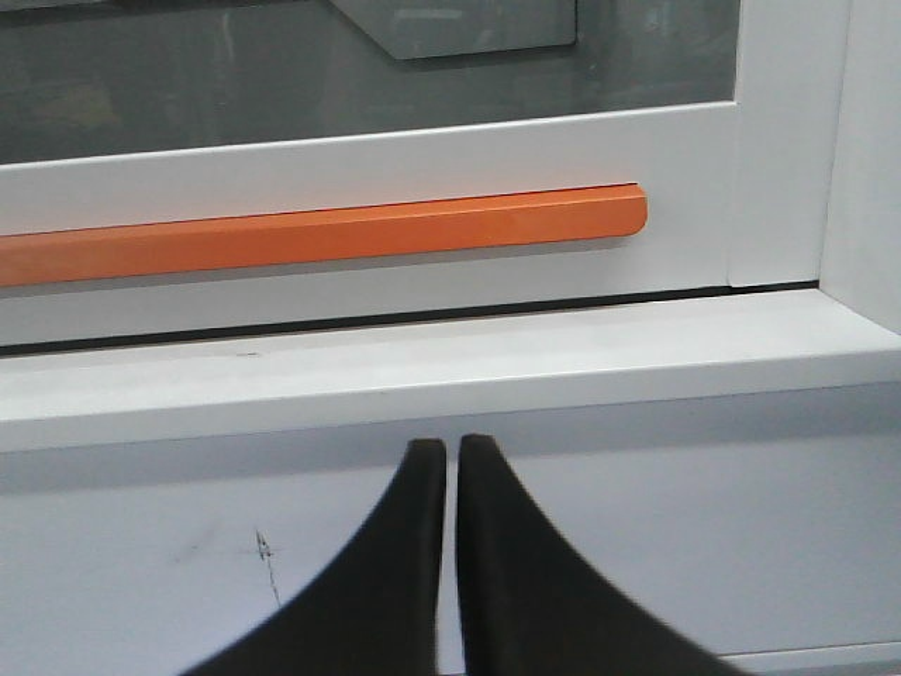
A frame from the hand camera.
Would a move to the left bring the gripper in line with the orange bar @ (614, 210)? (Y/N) N
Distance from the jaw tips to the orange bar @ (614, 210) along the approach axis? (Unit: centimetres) Approximately 26.2 cm.
